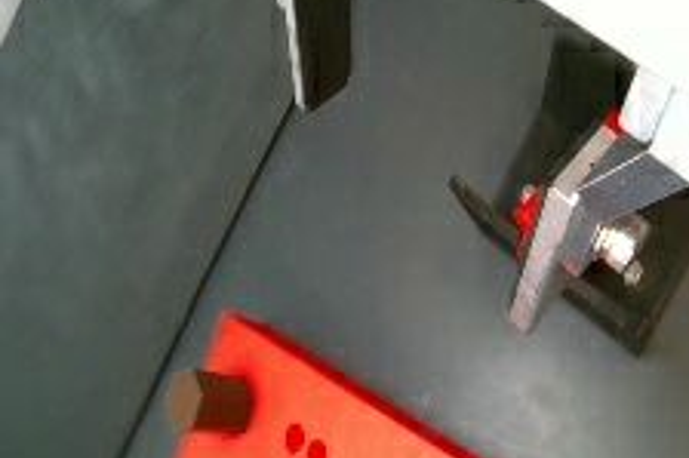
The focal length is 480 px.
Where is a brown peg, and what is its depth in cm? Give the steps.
Position in the image: (198, 401)
Endpoints: (167, 401), (250, 401)
Apparent size = 250 − 167 = 83 px
Actual size ≈ 5.5 cm
Depth = focal length × actual size ÷ apparent size = 480 × 5.5 ÷ 83 = 31.8 cm
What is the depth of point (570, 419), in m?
0.30
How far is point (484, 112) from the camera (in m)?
0.36
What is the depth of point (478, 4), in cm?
38.3
